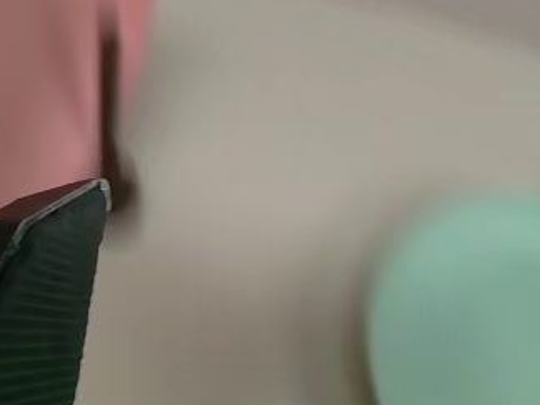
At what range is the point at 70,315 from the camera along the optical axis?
86mm

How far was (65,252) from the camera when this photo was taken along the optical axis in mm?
84

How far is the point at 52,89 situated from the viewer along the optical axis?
214 mm

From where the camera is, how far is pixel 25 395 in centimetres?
7.3

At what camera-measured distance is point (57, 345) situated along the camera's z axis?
8.2 cm

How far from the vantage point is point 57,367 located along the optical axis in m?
0.082
